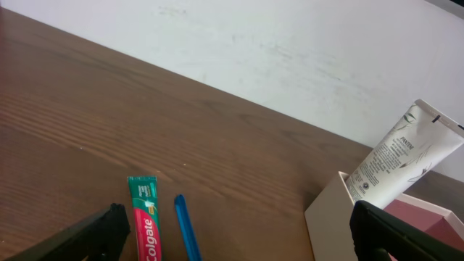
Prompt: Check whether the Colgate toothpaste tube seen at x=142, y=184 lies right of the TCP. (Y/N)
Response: N

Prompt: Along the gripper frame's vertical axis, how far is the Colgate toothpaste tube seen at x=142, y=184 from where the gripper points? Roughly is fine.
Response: 0.11 m down

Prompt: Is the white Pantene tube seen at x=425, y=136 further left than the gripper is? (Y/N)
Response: N

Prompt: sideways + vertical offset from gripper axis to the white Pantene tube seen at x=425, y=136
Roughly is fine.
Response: 0.20 m right, 0.04 m down

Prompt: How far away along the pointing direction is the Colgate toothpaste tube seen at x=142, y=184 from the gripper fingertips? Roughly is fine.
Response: approximately 0.16 m

